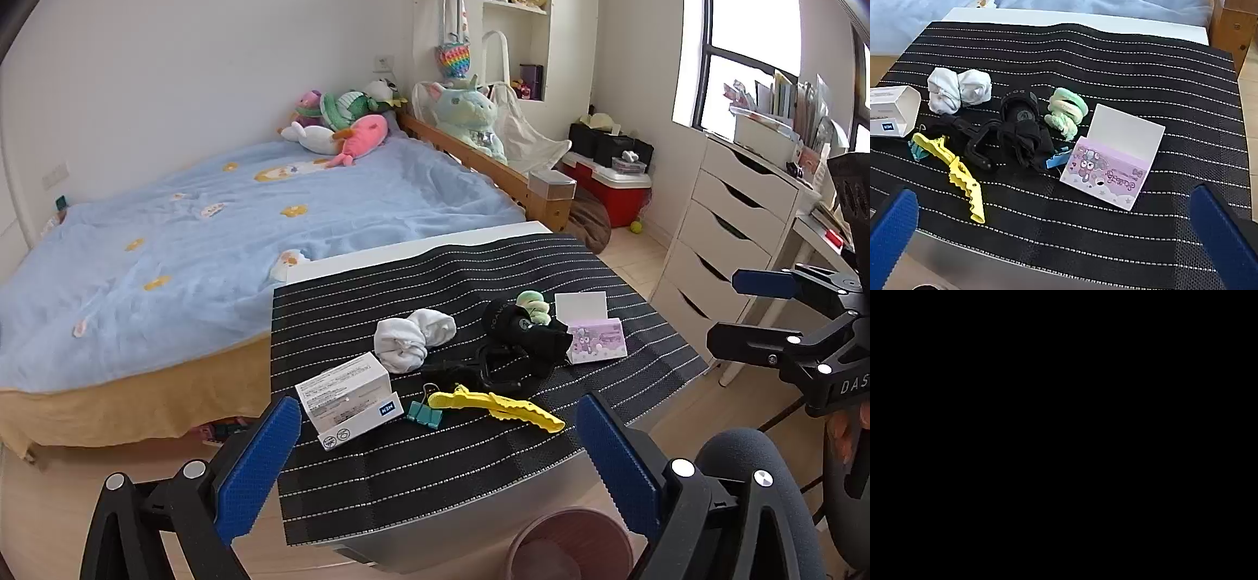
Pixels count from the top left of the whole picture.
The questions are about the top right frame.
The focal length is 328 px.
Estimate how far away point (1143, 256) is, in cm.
21.4
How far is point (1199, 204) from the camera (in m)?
0.098
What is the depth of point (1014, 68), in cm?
38.0
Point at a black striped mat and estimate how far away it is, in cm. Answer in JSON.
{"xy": [1105, 230], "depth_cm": 23.4}
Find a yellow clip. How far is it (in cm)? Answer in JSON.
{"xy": [959, 172], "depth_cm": 26.2}
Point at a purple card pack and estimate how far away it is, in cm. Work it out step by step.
Location: (1113, 161)
Edges: (1078, 139), (1149, 171)
Size in pixels = sqrt((1149 - 1078)^2 + (171 - 139)^2) = 78 px
True size ≈ 6.4 cm
Depth = focal length * true size / size in pixels = 328 * 6.4 / 78 = 26.9 cm
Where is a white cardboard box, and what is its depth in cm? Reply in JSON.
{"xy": [882, 112], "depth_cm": 29.5}
